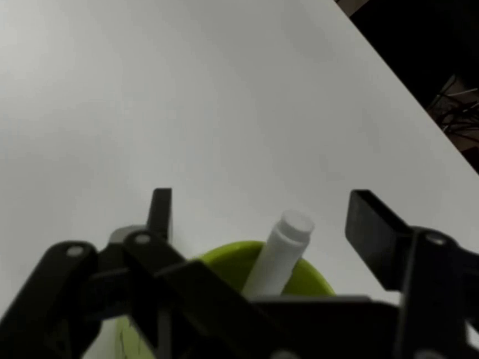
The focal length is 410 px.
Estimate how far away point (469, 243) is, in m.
0.340
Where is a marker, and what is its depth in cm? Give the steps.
Position in the image: (288, 240)
Opposite edges: (262, 249), (294, 265)
Size in the image = sqrt((294 - 262)^2 + (265 - 249)^2) = 36 px
Real size ≈ 1.3 cm
Distance = focal length * real size / size in the image = 410 * 1.3 / 36 = 14.8 cm
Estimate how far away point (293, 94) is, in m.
0.333
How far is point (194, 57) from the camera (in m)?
0.313
